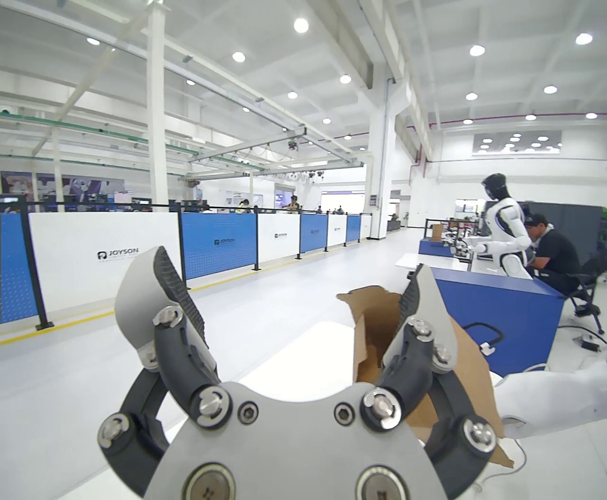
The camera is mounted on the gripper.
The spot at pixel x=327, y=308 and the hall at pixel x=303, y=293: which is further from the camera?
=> the hall at pixel x=303, y=293
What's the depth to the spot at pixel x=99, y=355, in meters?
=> 1.587 m
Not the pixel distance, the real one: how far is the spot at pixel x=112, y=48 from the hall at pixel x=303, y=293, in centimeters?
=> 422.2 cm
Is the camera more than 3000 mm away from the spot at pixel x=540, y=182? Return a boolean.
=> true
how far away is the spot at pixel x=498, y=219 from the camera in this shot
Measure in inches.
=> 75.7 in
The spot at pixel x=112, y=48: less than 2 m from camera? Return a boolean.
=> false
